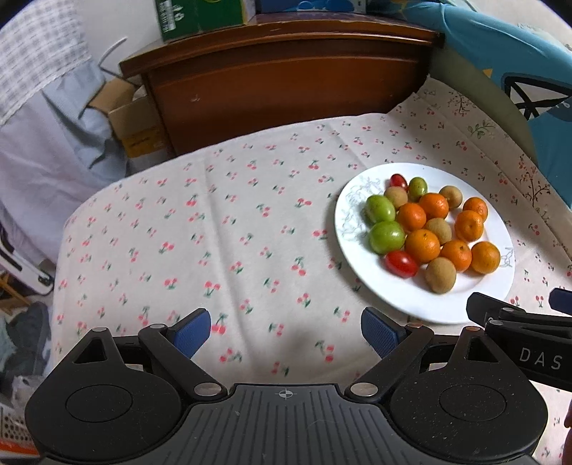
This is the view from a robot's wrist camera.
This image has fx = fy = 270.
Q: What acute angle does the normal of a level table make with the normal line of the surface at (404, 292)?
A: 17°
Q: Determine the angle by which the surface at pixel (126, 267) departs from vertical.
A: 90°
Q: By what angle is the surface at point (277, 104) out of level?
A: 89°
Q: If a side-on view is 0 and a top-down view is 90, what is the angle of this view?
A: 52°
